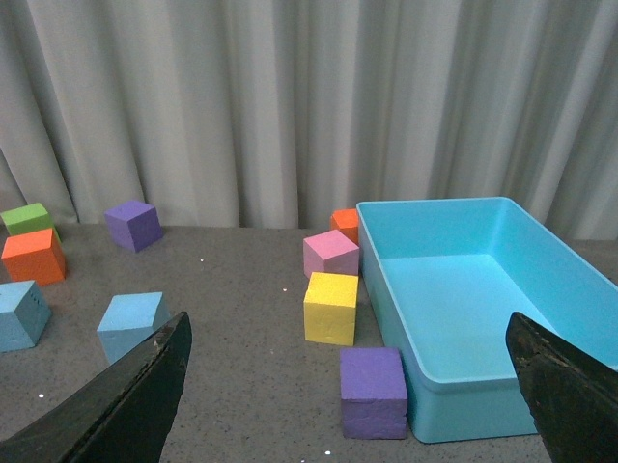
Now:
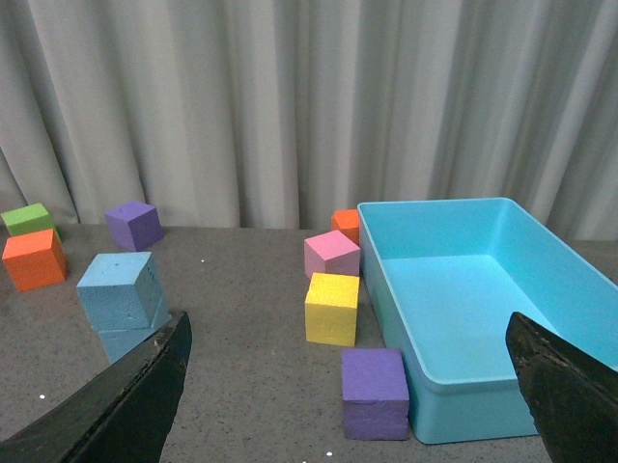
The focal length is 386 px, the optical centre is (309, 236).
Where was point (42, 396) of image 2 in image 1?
[41, 396]
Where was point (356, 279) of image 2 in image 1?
[355, 278]
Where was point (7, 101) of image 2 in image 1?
[6, 101]
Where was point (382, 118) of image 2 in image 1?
[382, 117]
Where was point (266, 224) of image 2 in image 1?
[265, 223]
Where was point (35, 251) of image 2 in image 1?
[34, 250]
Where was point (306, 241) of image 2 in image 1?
[305, 241]
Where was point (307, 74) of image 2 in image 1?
[306, 74]
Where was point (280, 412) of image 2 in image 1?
[279, 411]
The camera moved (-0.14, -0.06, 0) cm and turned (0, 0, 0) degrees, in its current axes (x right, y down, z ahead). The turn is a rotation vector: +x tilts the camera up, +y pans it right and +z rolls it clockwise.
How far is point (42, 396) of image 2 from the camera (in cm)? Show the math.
In image 1: (41, 396)
Lens distortion: small
With the camera's turn undone = (41, 396) rotated by (0, 0, 0) degrees = (41, 396)
Disparity in x = 41 - 42 = -1 px, too small to triangulate
Depth by eye: about 40.3 cm
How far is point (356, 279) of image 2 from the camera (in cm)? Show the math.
In image 1: (355, 278)
Lens distortion: small
With the camera's turn undone = (355, 278) rotated by (0, 0, 0) degrees = (355, 278)
Disparity in x = 355 - 356 = -1 px, too small to triangulate
Depth by eye: about 46.6 cm
